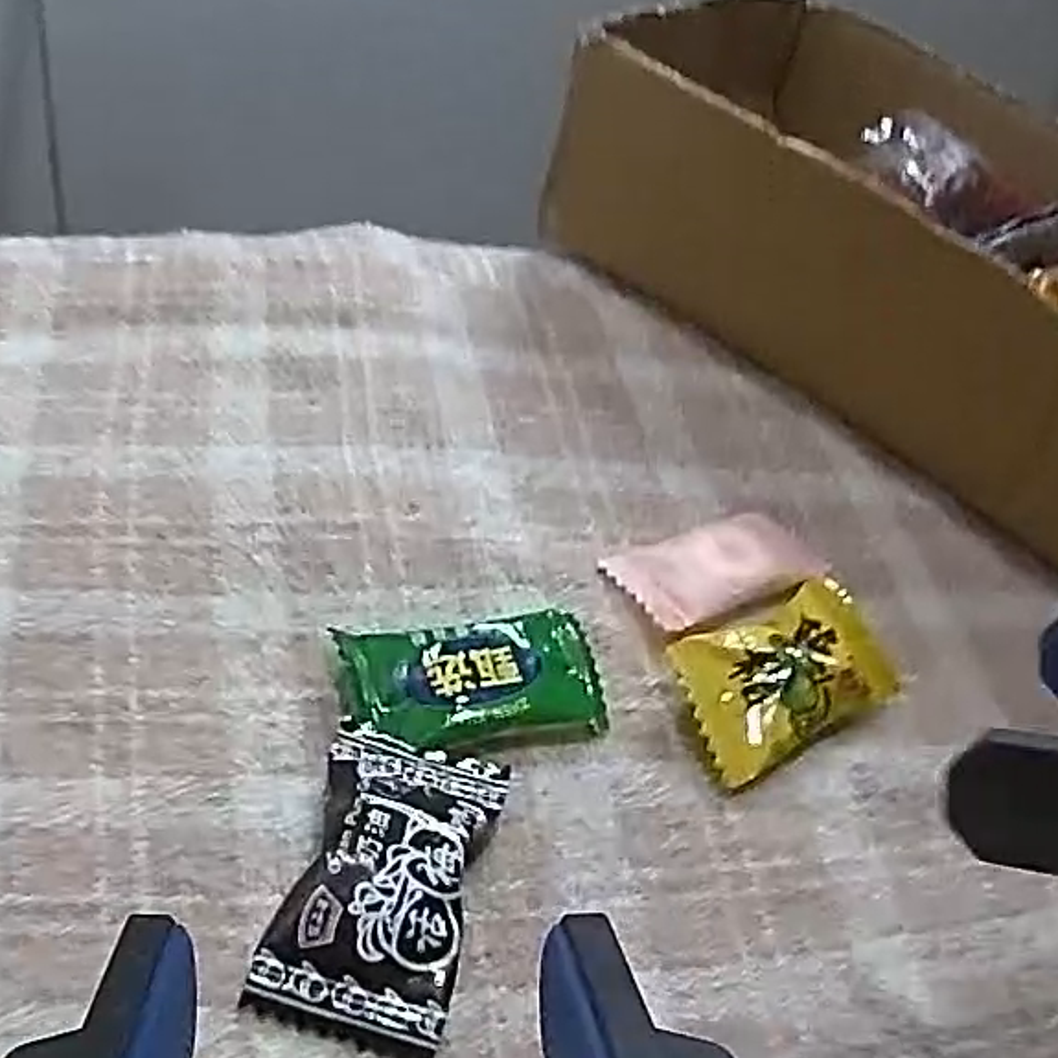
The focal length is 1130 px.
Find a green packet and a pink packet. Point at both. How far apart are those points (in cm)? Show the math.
Green packet: pixel (486, 681), depth ~ 18.9 cm
Pink packet: pixel (722, 565), depth ~ 21.6 cm
Difference in the image plane ~ 5.5 cm
Depth difference = 21.6 - 18.9 = 2.7 cm
Straight-line distance = sqrt(difference in the image plane**2 + depth difference**2) = sqrt(5.5**2 + 2.7**2) = 6.1 cm
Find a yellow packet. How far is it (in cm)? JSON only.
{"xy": [782, 672], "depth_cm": 19.6}
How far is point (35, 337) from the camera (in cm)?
23.7
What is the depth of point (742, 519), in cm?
23.0
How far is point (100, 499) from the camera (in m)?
0.208
